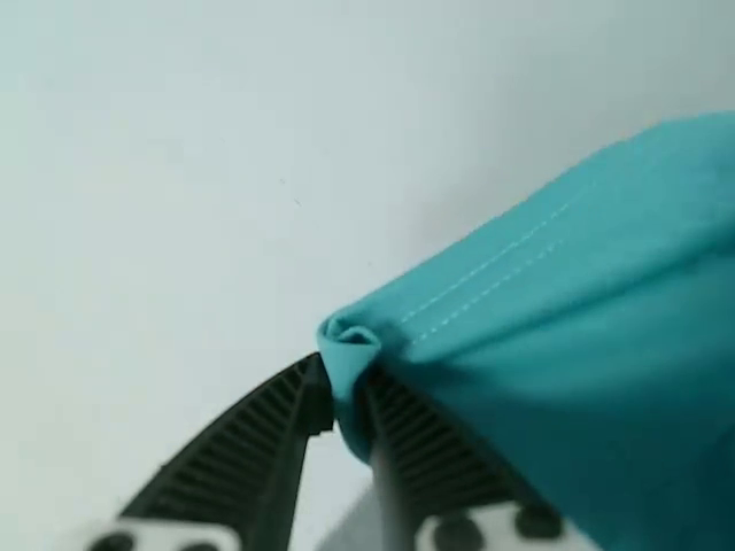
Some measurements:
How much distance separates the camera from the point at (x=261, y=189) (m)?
About 0.233 m from the camera.
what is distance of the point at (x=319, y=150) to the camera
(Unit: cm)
23.0 cm or so.
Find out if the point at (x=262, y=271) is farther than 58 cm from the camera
No
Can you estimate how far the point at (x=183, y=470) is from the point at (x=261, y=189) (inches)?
It's about 6.3 in.
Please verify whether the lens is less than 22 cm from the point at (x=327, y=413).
Yes
